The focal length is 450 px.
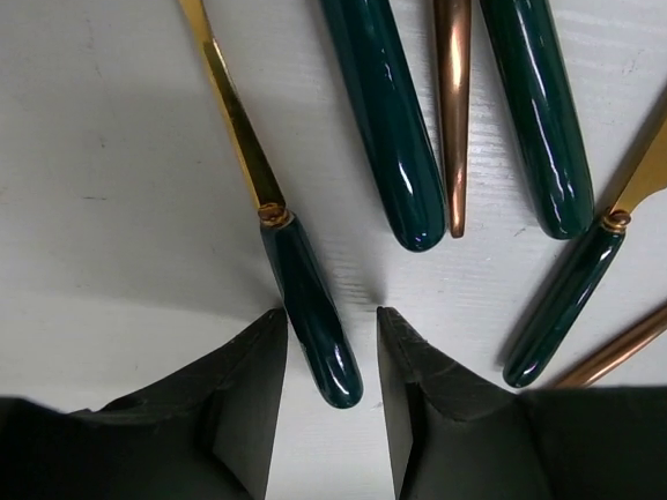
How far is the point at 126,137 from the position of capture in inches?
4.07

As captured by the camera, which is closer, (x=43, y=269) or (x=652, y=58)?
(x=652, y=58)

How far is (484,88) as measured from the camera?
10.4cm

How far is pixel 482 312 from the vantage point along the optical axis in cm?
15.9

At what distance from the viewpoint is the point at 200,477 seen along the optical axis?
0.067 metres

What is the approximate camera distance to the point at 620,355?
0.592 feet

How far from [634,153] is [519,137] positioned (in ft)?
0.125

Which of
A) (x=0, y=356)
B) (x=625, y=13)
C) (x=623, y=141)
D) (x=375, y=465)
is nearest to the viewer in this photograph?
(x=625, y=13)

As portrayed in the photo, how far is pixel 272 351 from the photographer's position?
0.417 ft

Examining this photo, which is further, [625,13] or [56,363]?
[56,363]

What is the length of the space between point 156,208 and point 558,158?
3.95 inches

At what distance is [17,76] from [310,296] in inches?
3.25

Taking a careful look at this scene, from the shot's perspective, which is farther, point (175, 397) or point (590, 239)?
point (590, 239)

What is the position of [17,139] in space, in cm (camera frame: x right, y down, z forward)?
(-6.9, -2.4, 10.1)

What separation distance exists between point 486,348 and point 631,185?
0.079m

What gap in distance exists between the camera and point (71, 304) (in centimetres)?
13.6

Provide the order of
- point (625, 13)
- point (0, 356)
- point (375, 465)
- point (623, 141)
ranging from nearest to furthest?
point (625, 13)
point (623, 141)
point (0, 356)
point (375, 465)

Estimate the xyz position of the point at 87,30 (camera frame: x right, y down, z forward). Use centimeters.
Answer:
(-4.7, -4.2, 8.9)

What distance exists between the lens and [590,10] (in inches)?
3.73

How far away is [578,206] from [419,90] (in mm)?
53

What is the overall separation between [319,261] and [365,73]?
5.9 centimetres

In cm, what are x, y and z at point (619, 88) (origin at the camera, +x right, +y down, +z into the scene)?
(6.9, -3.9, 10.7)

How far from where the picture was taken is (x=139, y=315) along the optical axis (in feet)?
0.465
